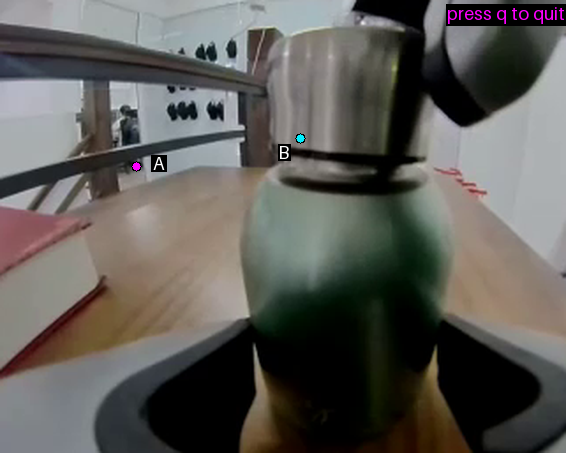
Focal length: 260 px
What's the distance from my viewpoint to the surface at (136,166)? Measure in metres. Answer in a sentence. I'd say 3.679 metres.
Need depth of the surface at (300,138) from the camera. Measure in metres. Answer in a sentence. It's 0.075 metres away.
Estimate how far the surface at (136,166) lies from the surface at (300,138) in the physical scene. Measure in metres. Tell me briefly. ~4.270 metres
